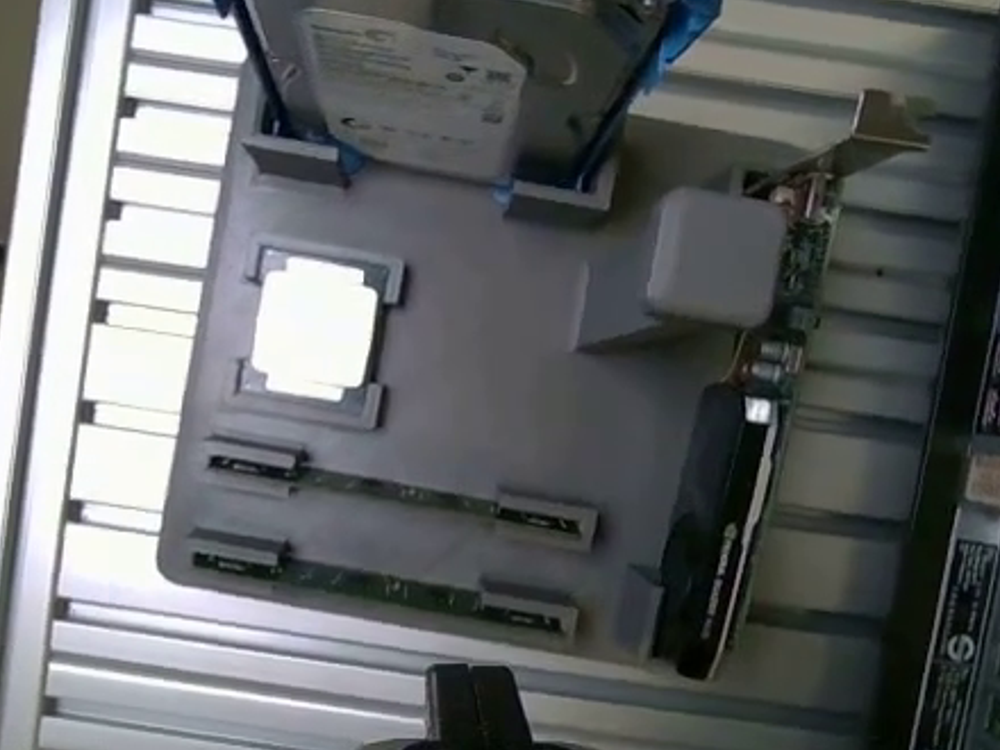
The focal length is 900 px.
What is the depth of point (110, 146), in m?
0.35
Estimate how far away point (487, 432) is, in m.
0.34
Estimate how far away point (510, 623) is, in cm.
33.1
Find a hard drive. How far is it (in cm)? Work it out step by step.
Pixel: (437, 30)
Opposite edges: (219, 1), (672, 61)
Size in the image = sqrt((672 - 219)^2 + (61 - 1)^2) = 457 px
Physical size ≈ 11.1 cm
Distance from the camera = focal length * physical size / size in the image = 900 * 11.1 / 457 = 21.9 cm
